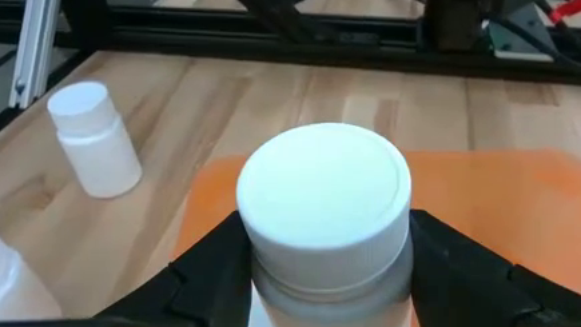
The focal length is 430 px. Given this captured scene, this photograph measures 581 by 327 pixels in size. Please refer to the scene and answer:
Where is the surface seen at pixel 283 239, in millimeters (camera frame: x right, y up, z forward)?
(-1, -16, 93)

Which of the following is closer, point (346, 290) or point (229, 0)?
point (346, 290)

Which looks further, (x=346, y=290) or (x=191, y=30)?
(x=191, y=30)

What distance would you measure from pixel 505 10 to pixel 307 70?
0.894ft

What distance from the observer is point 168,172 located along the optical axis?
0.311 metres

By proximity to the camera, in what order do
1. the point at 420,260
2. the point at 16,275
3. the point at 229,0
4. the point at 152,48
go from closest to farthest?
the point at 420,260 < the point at 16,275 < the point at 152,48 < the point at 229,0

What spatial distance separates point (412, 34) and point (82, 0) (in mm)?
321

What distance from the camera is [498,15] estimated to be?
0.463 feet

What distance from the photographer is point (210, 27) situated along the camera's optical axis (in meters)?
0.446

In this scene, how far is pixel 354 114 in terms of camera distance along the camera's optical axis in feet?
1.153

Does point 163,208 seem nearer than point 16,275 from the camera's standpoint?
No

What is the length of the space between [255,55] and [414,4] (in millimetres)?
206

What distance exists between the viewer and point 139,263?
25.4 cm

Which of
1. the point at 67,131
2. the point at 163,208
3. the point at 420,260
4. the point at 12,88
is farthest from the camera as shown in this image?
the point at 12,88

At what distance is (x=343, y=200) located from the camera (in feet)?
0.324

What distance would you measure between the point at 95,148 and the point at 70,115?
0.025 m

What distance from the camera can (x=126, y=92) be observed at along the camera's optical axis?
15.55 inches

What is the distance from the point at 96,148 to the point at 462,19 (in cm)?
29.5

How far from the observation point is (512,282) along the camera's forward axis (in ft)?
0.227

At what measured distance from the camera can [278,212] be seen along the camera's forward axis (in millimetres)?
98

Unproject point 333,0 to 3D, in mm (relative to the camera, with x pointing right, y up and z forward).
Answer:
(51, 196, 521)

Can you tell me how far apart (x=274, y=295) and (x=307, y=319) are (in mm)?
10

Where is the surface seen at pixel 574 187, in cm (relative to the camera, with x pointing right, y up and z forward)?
(15.6, -1.3, 23.5)
